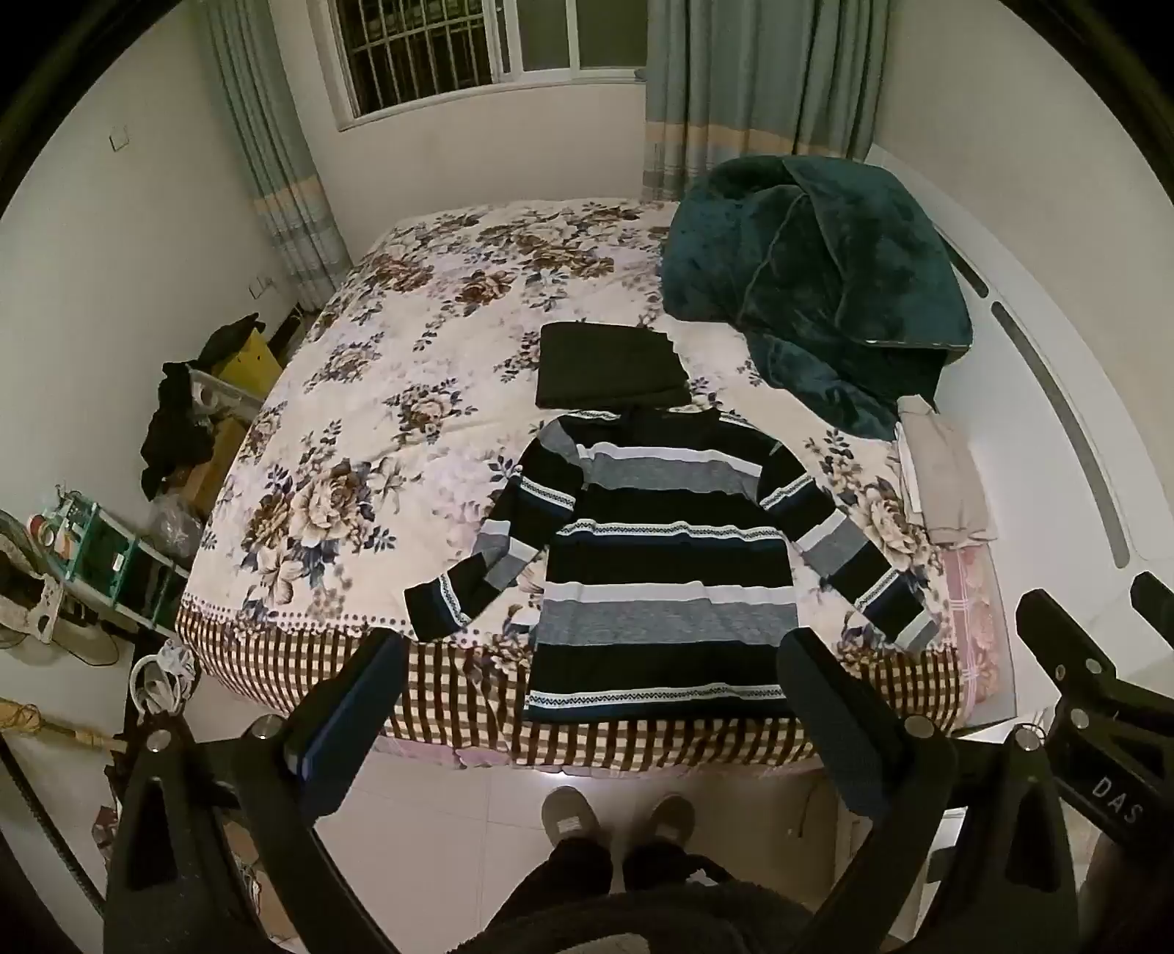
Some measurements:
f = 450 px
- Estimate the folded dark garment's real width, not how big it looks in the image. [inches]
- About 12 in
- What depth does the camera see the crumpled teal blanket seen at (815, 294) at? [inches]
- About 33 in
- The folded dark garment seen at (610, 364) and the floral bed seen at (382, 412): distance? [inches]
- About 20 in
